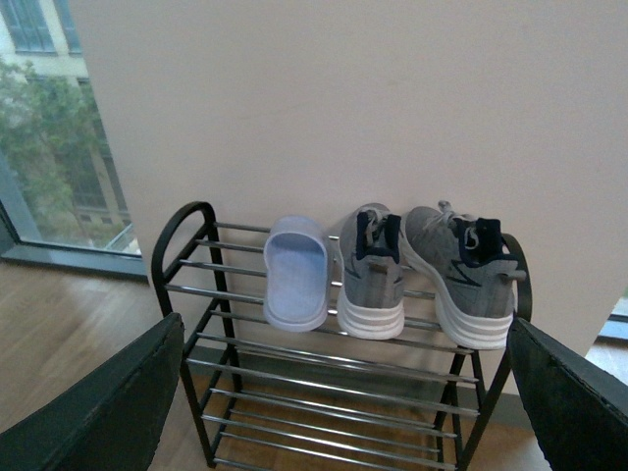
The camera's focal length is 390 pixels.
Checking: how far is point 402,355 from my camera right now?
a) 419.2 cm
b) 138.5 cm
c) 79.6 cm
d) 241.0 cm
c)
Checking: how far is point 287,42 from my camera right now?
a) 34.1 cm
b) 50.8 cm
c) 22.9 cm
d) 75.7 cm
b)
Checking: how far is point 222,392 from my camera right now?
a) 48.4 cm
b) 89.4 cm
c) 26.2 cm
b)
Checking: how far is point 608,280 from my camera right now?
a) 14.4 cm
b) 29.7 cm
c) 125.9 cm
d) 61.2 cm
d)
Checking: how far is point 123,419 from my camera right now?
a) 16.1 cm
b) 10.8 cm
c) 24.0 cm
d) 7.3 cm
d)
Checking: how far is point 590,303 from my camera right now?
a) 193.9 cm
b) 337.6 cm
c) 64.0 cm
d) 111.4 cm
c)
